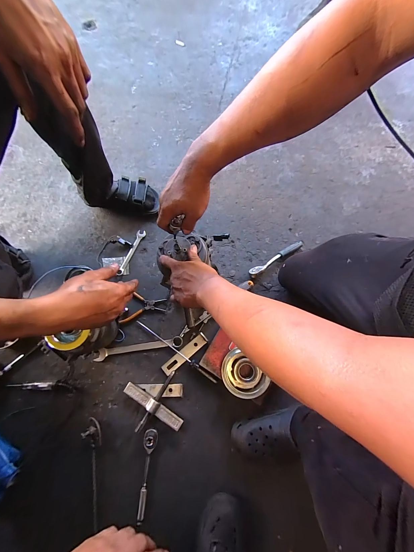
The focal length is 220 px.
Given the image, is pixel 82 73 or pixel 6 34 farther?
pixel 82 73

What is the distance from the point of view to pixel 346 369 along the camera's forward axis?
150 millimetres

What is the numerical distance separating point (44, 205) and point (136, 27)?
998mm

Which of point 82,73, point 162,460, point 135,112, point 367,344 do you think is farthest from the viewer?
point 135,112

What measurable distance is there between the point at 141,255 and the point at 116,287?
0.401 m

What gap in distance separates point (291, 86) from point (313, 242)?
0.548 m

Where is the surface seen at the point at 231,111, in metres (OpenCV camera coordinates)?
(0.031, -0.215, 0.291)

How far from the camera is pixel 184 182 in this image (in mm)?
341

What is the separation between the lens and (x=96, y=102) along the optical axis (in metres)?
0.887

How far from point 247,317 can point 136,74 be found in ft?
3.947

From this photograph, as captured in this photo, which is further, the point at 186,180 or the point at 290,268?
the point at 290,268

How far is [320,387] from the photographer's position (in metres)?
0.155

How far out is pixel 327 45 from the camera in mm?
229

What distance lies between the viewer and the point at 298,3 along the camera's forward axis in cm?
110.3

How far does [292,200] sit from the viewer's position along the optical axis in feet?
2.569

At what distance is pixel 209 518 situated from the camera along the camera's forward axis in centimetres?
47.0

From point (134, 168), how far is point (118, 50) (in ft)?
2.157

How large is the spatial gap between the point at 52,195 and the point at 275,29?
124.4 cm

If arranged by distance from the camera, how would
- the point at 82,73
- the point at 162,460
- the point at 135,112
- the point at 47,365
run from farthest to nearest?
1. the point at 135,112
2. the point at 47,365
3. the point at 162,460
4. the point at 82,73

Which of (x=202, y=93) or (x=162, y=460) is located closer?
(x=162, y=460)

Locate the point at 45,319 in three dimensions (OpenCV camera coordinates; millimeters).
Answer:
(-200, 54, 255)

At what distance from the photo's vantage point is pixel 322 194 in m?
0.793

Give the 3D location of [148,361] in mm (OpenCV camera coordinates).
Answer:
(-169, 247, 603)
